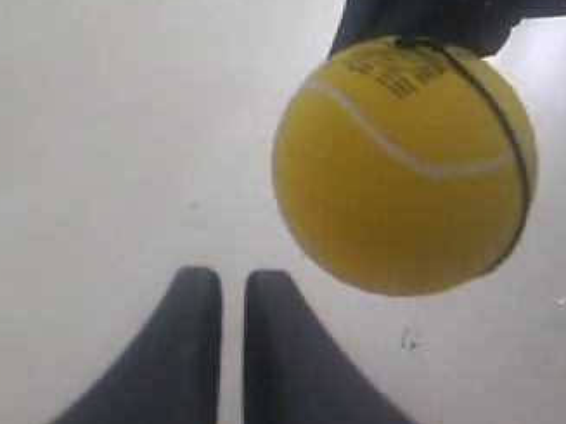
Compute the depth of point (554, 9) in camera coordinates. (Unit: centimetres) Round it.
28
distance camera point (11, 397)
(Unit: centimetres) Round it.
33
Which of point (542, 284) or point (224, 12) is the shorter distance from the camera?
point (542, 284)
Find the distance between point (11, 397) and point (224, 12). (Unit: centimetres) Round it.
35
